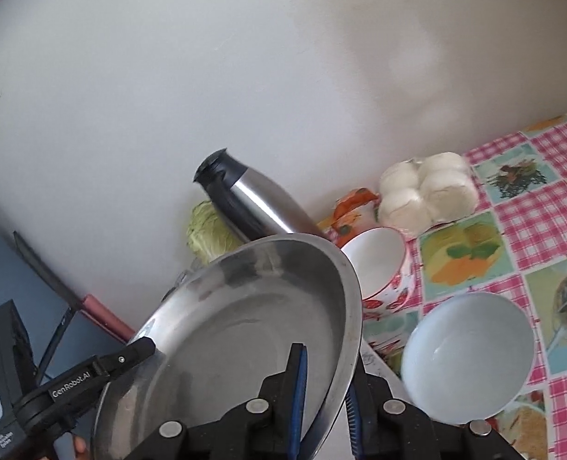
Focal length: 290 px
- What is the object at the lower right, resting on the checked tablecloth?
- It is a plain white bowl.
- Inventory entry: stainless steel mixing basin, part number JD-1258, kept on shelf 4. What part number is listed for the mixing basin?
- The part number listed is JD-1258.
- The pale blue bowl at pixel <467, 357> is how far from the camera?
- 18.5 cm
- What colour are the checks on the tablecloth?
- Pink and white.
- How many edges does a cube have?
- A cube has twelve edges.
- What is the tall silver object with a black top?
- It is a thermos flask.
